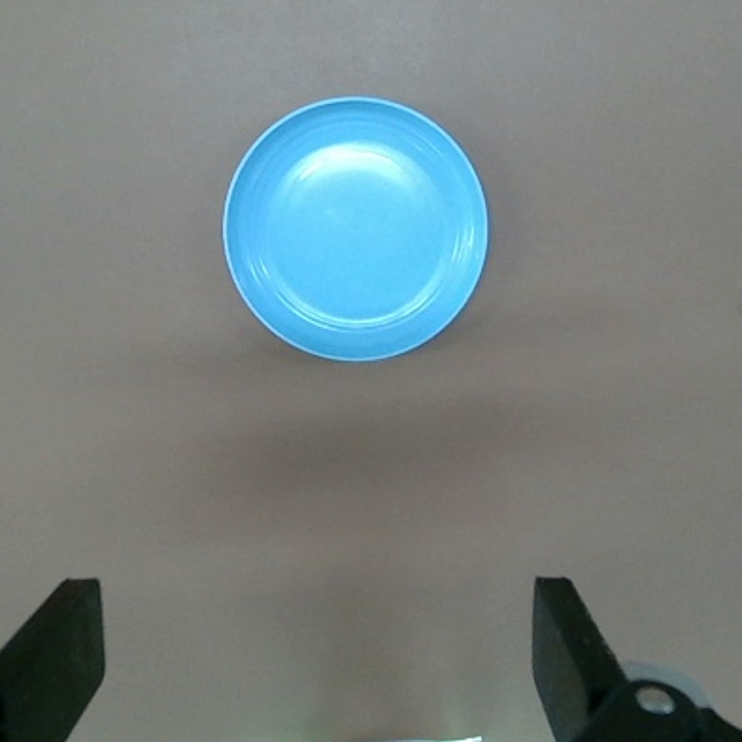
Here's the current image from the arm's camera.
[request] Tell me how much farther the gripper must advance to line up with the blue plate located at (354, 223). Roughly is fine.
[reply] I'd say 41 centimetres.
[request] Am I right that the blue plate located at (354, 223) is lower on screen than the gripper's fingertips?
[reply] No.
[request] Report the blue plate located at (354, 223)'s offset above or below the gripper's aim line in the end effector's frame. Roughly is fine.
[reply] Go 10 centimetres up.
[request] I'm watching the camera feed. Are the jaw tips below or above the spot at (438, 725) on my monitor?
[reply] The jaw tips appear above the spot at (438, 725) in the photo.
